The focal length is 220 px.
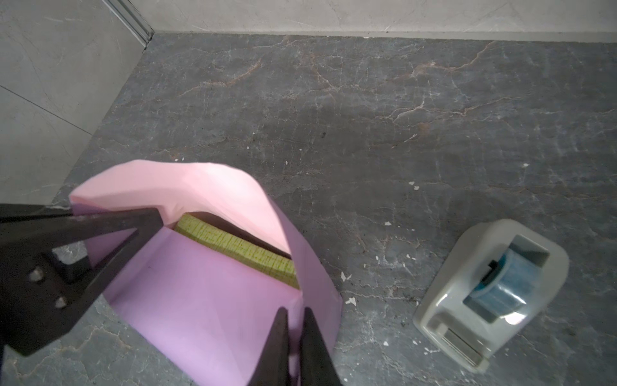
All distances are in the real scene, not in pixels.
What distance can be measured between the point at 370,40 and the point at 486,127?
0.665 feet

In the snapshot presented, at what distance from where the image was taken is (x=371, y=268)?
0.238 metres

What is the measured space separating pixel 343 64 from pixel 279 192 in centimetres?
21.4

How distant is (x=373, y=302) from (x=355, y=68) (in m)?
0.302

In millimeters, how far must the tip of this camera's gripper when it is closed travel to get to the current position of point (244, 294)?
46

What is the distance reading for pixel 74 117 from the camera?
50.0 cm

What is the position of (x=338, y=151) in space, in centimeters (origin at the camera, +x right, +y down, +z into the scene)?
(5.8, -5.3, 29.4)

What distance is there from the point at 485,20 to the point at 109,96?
0.773 metres

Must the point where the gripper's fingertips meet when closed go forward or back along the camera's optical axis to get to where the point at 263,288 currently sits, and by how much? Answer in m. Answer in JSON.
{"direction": "forward", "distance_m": 0.037}

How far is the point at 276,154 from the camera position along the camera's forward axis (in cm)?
32.0

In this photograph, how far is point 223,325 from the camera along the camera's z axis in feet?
0.403

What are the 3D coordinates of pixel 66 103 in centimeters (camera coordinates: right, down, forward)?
(-51.3, -18.8, 48.4)

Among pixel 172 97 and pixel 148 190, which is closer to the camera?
pixel 148 190

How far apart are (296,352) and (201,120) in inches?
15.59

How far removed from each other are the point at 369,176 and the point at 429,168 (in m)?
0.068

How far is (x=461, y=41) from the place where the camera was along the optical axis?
11.50 inches

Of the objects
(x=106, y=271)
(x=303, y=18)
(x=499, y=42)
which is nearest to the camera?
(x=106, y=271)

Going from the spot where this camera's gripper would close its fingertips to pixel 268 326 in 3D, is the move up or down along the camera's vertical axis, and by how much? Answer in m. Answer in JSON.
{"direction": "down", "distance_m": 0.018}

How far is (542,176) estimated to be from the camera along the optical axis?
0.221 metres

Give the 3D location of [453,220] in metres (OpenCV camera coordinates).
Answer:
(0.169, 0.028, 0.230)

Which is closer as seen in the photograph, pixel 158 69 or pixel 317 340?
pixel 317 340

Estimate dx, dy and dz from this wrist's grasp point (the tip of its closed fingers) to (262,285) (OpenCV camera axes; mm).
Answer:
(-19, 2, 38)

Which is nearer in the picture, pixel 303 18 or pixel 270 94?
pixel 270 94

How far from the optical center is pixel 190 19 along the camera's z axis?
48.9 centimetres

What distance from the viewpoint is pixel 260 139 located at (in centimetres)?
33.7

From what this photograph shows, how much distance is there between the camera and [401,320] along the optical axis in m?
0.216

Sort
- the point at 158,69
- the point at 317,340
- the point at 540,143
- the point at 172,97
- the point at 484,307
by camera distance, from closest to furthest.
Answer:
the point at 317,340
the point at 484,307
the point at 540,143
the point at 172,97
the point at 158,69
